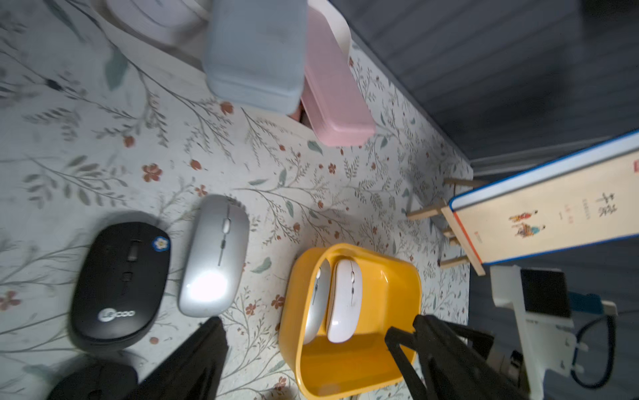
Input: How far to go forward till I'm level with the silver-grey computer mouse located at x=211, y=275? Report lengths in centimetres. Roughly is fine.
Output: 11 centimetres in the pointing direction.
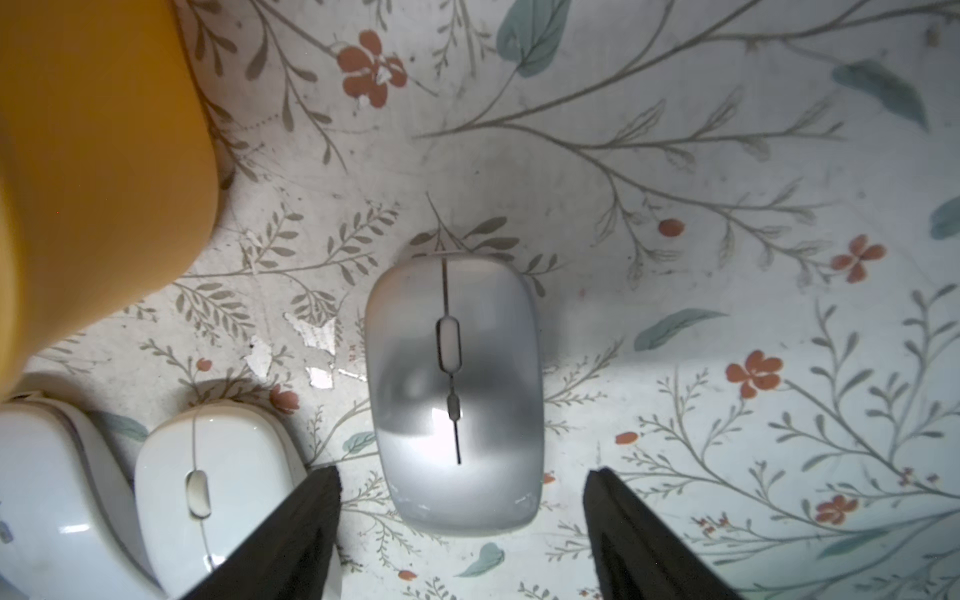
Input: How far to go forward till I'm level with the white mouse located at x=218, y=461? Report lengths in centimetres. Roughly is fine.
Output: 2 centimetres in the pointing direction.
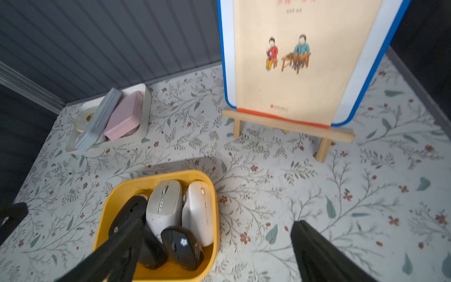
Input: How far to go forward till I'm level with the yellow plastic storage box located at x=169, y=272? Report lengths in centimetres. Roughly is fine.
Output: 9 centimetres in the pointing direction.
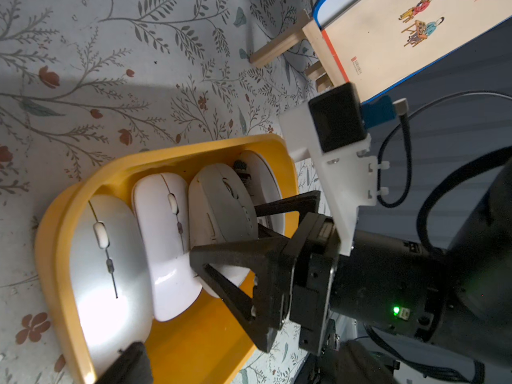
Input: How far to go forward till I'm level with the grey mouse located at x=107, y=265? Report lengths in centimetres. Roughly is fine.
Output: 6 centimetres in the pointing direction.
